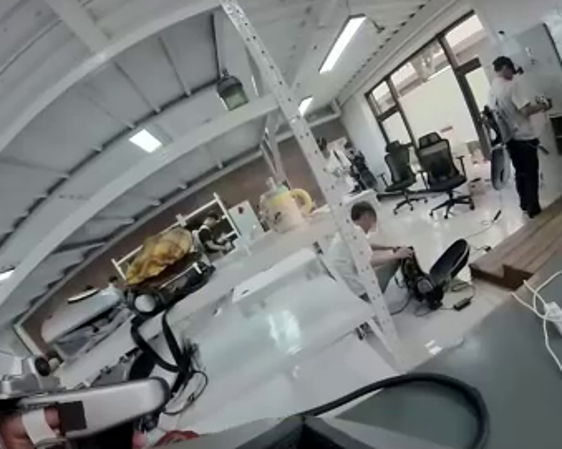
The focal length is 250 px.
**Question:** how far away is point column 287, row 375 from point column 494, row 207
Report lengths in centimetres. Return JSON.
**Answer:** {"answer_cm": 316.1}

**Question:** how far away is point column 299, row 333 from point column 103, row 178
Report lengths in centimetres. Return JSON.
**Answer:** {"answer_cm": 415.4}

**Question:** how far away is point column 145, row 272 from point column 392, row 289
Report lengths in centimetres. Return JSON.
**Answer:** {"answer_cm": 202.6}

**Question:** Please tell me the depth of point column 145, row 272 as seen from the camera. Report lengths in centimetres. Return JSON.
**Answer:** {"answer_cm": 77.0}

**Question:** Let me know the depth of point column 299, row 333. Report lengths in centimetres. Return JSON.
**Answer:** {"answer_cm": 93.0}

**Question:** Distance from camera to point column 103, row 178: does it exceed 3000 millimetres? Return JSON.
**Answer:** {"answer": true}

